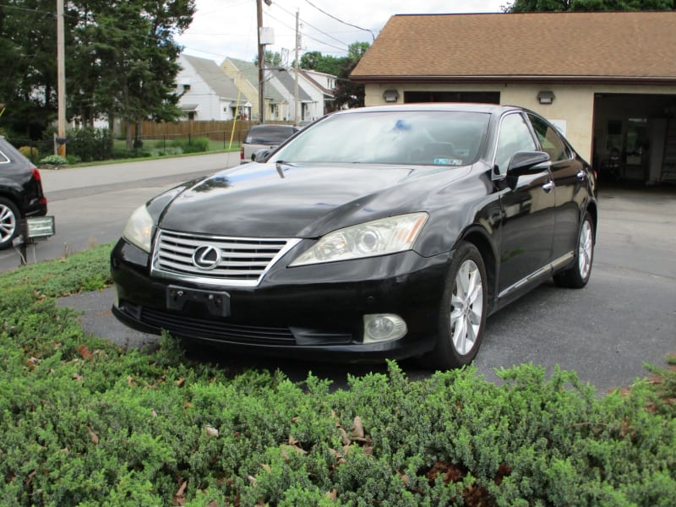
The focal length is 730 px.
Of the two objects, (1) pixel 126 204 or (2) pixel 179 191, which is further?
(1) pixel 126 204

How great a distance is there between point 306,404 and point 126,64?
4324 centimetres

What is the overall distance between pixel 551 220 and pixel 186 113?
67450mm

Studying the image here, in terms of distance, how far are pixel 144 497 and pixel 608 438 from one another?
5.61ft

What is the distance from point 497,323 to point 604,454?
2809 mm

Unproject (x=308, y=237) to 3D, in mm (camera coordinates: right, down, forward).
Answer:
(-154, -85, 3736)

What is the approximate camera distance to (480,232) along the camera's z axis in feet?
14.2

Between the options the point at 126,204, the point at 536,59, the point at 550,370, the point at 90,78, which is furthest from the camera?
the point at 90,78

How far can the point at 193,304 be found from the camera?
3836mm

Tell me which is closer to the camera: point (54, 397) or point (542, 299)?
point (54, 397)

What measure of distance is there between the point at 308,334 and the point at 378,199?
33.3 inches

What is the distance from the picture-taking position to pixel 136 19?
139 feet

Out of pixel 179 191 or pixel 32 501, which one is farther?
pixel 179 191

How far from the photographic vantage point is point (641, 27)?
21.1 metres

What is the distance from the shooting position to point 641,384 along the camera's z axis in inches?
122

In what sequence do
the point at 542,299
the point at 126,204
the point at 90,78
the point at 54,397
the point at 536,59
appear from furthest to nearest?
the point at 90,78, the point at 536,59, the point at 126,204, the point at 542,299, the point at 54,397

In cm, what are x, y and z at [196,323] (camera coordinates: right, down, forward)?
(-76, 37, 390)

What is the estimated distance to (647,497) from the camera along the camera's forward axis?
94.1 inches

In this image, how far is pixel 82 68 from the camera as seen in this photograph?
42875 millimetres

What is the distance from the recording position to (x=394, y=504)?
2570 millimetres

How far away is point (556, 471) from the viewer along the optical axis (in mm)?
2531

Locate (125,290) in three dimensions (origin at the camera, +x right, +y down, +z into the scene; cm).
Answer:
(-124, 21, 423)

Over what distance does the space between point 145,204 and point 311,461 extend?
2.40 m
